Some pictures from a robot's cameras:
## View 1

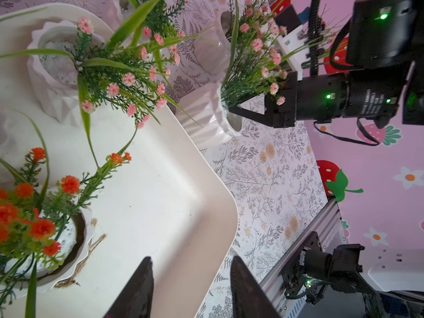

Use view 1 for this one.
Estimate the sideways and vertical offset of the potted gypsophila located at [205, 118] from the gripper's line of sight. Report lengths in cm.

1.7 cm right and 0.8 cm up

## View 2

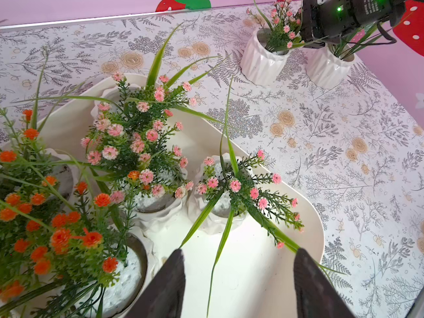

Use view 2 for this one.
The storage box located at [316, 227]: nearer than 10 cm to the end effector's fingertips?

no

